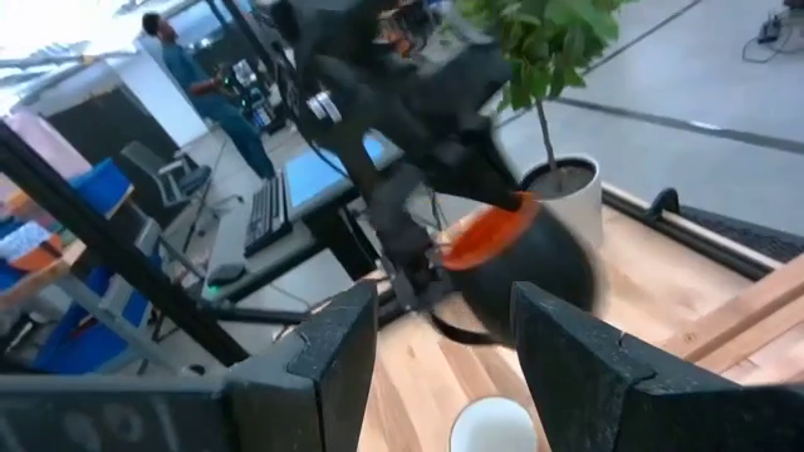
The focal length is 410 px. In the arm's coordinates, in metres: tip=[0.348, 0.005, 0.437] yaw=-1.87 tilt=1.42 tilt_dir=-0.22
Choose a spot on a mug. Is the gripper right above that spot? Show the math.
Mug: pixel (521, 256)
Where the gripper would land: below the picture
Gap right in the picture ≈ 0.021 m
Gap up in the picture ≈ 0.143 m
Picture right, in the arm's axes = (cos(yaw), sin(yaw)) = (cos(-1.87), sin(-1.87)) = (-0.295, -0.956)
Picture up, in the arm's axes = (-sin(yaw), cos(yaw)) = (0.956, -0.295)
Move = gap right * picture right + gap up * picture up = 0.021 * (-0.295, -0.956) + 0.143 * (0.956, -0.295) = (0.131, -0.062) m
Target = tip + move = (0.348, 0.005) + (0.131, -0.062) = (0.479, -0.057) m
Distance to move = sqrt(0.131^2 + (-0.062)^2) = 0.145 m
Lined up (within 0.02 m)? 0.145 >= 0.02, so no
